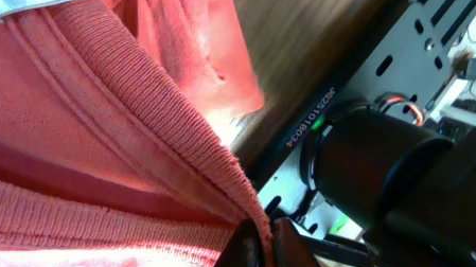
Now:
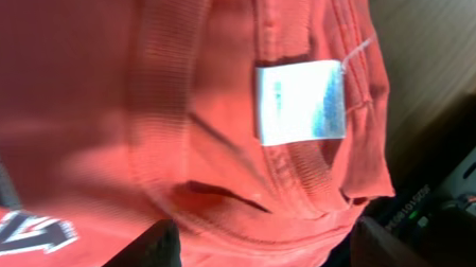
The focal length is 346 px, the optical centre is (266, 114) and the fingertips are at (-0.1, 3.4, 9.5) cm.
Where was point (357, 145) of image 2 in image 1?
[157, 21]
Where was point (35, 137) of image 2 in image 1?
out of view
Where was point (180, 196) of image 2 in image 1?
out of view
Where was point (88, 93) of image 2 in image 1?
out of view
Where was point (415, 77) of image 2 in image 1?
out of view
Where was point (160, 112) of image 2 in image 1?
out of view
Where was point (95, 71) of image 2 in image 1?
out of view
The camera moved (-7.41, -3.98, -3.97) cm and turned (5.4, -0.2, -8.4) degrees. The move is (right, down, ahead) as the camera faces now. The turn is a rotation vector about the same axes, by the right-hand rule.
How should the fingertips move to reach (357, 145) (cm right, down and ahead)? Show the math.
Match in image 1: (157, 21)
Lens distortion: small
Corrected for the turn = (157, 21) rotated by (-5.4, 0.2, 8.4) degrees = (173, 41)
Shift in x = 173 - 357 = -184 px
Pixels from centre = 173 - 266 = -93 px
Depth = (focal length * move right - pixels from centre * move ahead) / shift = (346 * (-7.41) - (-93) * (-3.97)) / (-184) = (-2563.86 - 369.21) / (-184) = -2933.07 / (-184) = 15.9 cm
Right of the camera = (x - centre x) * depth / focal length = (357 - 266) * 15.9 / 346 = 4.2 cm
Down from the camera = (y - centre y) * depth / focal length = (145 - 114) * 15.9 / 346 = 1.4 cm
Offset = (right, down, depth) - fingertips = (4.2, 1.4, 15.9) - (-0.1, 3.4, 9.5) = (4.3, -2.0, 6.4) cm
Between the fingers? no
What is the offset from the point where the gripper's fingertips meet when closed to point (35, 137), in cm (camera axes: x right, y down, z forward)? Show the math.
Match in image 1: out of view, so can't triangulate
Depth: about 11.7 cm
Right of the camera = (x - centre x) * depth / focal length = (35 - 266) * 11.7 / 346 = -7.8 cm
Down from the camera = (y - centre y) * depth / focal length = (137 - 114) * 11.7 / 346 = 0.8 cm
Offset = (right, down, depth) - fingertips = (-7.8, 0.8, 11.7) - (-0.1, 3.4, 9.5) = (-7.7, -2.6, 2.2) cm
Between the fingers? no
